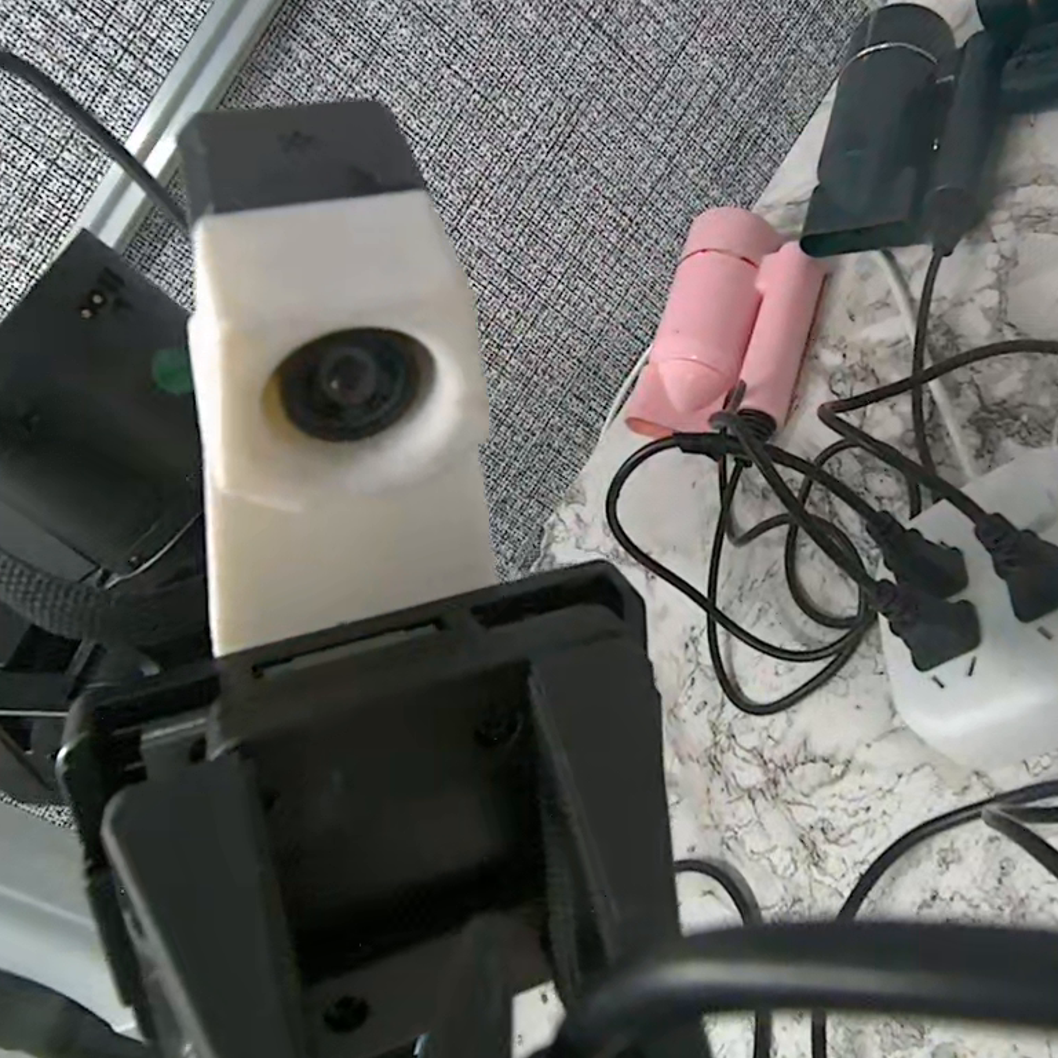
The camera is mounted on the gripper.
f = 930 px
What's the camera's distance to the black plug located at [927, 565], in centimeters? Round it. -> 35 centimeters
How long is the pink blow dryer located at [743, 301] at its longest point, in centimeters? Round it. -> 14 centimeters
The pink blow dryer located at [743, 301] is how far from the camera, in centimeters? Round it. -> 60 centimeters
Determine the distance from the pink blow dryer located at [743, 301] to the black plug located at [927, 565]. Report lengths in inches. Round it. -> 11 inches
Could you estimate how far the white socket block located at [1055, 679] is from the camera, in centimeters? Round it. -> 31 centimeters
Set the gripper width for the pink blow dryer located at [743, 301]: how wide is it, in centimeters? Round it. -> 9 centimeters
